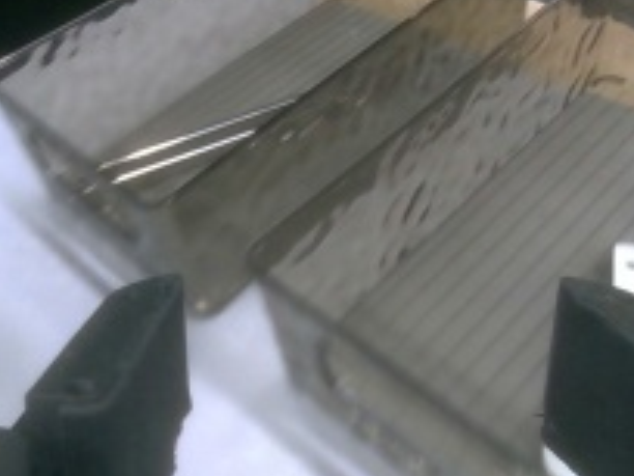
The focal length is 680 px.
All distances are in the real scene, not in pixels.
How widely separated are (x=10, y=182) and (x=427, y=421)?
12.07 inches

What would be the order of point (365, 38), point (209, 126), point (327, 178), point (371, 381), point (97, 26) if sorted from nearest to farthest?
point (371, 381), point (327, 178), point (97, 26), point (209, 126), point (365, 38)

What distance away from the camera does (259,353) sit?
0.971 feet

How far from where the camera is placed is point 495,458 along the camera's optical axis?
0.176 meters

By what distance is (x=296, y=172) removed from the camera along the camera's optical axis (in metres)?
0.305

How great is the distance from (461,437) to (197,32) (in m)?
0.315

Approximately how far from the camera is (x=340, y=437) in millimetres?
263

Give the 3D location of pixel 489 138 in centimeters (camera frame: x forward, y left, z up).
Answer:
(32.5, -8.2, 4.7)

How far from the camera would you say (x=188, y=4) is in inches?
15.87

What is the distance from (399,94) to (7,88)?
0.199m

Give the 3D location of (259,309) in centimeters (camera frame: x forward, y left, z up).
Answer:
(31.2, 2.7, -3.3)

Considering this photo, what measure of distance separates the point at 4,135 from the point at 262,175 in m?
0.230

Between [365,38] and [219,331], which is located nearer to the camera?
[219,331]

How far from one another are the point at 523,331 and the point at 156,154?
0.230 m

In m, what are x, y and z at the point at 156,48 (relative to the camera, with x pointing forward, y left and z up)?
(0.401, 0.094, 0.111)

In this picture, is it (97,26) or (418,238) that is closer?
(418,238)

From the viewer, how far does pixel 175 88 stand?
1.398ft

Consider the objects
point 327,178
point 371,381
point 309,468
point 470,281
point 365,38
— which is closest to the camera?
point 371,381

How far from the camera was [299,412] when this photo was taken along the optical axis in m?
0.274

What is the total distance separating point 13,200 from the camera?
387mm

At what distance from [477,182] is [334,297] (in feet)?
0.333

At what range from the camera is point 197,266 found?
0.286 metres

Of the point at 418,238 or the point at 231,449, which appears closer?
the point at 231,449
